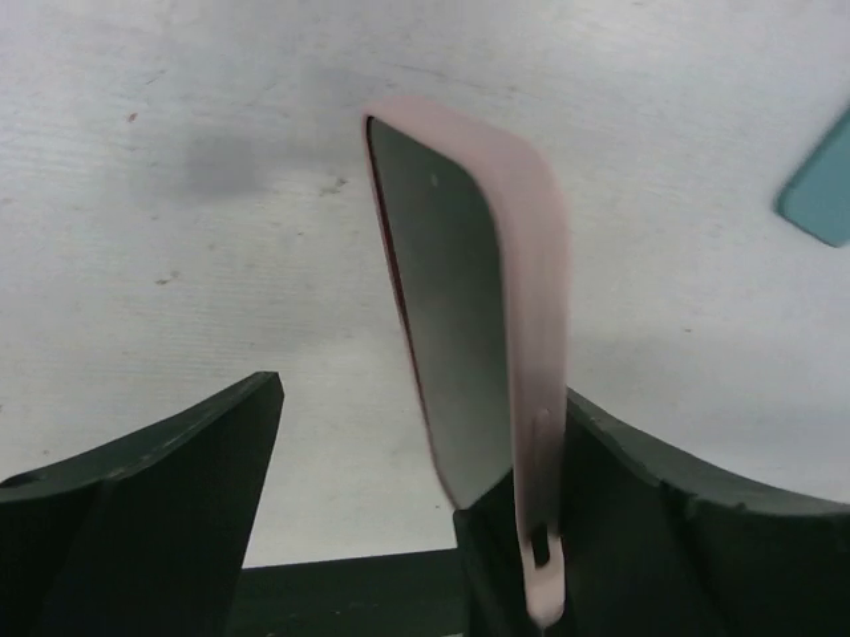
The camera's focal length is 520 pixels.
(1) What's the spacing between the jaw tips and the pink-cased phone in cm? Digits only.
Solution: 7
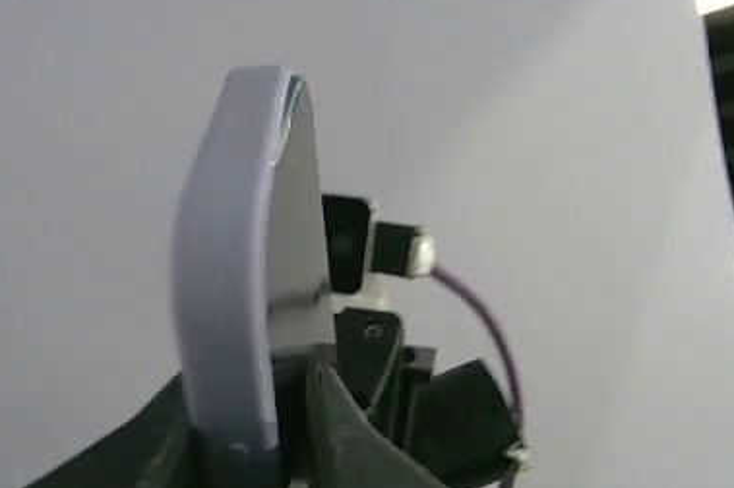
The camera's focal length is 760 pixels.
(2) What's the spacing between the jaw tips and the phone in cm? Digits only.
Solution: 6
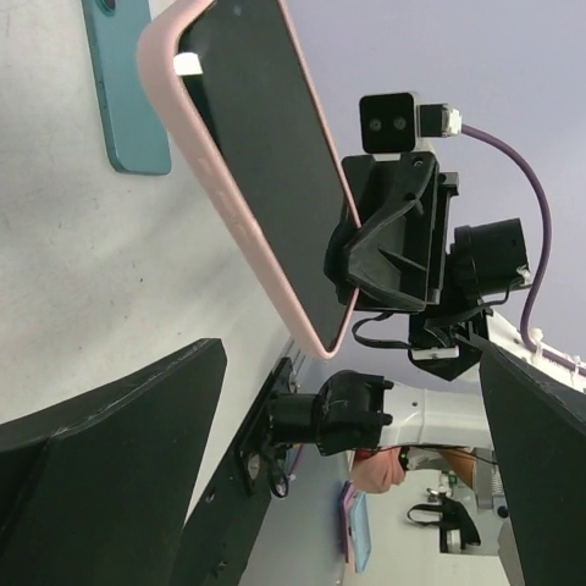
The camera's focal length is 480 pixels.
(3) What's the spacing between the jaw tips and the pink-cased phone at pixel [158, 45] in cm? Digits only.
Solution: 10
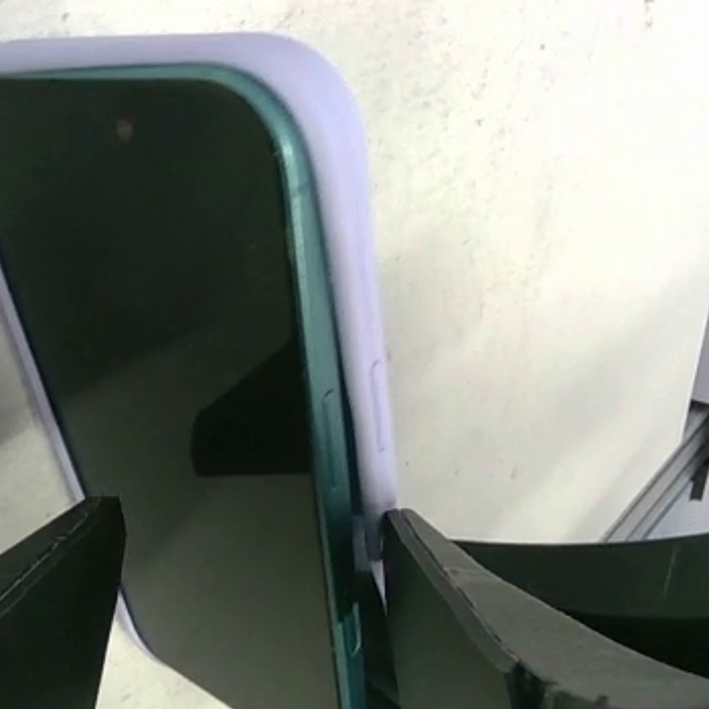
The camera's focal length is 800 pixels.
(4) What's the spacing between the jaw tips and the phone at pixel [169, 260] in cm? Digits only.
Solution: 5
